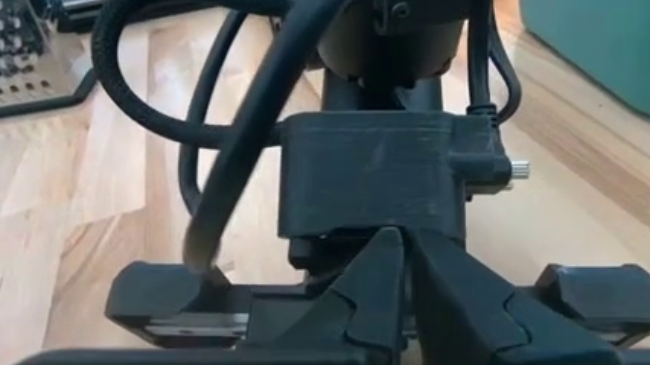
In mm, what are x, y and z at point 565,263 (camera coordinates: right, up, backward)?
(116, -39, -229)

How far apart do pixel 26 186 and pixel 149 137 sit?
0.09m

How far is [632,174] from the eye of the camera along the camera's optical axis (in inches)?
10.79

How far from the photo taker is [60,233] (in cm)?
30.8

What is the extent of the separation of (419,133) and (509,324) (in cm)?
7.5

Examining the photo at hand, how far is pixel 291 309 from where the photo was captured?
15.2cm

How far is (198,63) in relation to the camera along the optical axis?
50.7 centimetres

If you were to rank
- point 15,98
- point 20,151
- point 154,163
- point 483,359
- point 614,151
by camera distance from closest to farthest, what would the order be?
point 483,359 < point 614,151 < point 154,163 < point 20,151 < point 15,98

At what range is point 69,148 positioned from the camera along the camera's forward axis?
395 mm

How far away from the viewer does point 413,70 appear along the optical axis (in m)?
0.17

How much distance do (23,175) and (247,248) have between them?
203 millimetres

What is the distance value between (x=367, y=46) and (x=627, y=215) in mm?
179

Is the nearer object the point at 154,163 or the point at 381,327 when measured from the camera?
the point at 381,327

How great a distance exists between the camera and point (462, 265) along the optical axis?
8.3 cm

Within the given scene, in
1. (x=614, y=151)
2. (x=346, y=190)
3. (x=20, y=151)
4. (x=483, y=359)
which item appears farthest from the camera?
(x=20, y=151)

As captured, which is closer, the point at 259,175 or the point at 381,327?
the point at 381,327

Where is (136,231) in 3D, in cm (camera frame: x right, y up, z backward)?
(-10.9, -2.9, -29.8)

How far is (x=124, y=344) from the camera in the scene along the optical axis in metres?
0.23

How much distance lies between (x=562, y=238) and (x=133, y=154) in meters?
0.29

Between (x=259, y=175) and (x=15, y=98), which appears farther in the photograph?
(x=15, y=98)

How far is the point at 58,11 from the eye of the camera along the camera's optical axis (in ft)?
1.49

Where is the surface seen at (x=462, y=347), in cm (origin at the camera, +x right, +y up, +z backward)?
(2.0, -2.4, -7.2)

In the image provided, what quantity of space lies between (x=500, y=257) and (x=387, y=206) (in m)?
0.14
